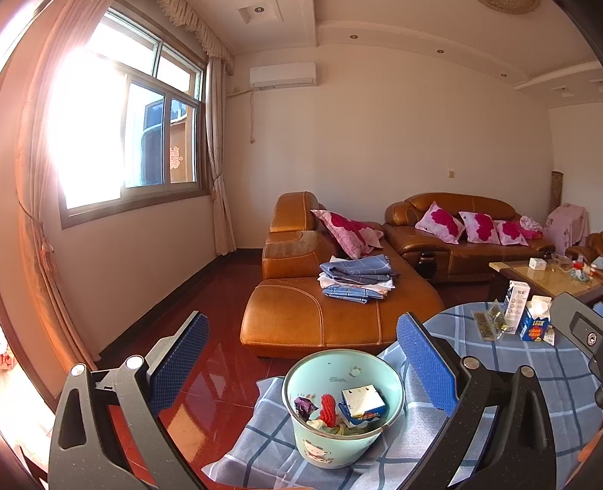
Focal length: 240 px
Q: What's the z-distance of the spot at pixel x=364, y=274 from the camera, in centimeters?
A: approximately 118.8 cm
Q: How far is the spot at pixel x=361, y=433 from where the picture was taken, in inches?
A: approximately 14.3 in
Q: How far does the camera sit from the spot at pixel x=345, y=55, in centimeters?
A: approximately 227.2 cm
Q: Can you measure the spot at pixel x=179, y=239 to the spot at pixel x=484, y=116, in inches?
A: approximately 162.1 in
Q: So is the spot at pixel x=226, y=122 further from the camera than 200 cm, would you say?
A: yes
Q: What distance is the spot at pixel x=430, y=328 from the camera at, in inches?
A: approximately 18.7 in
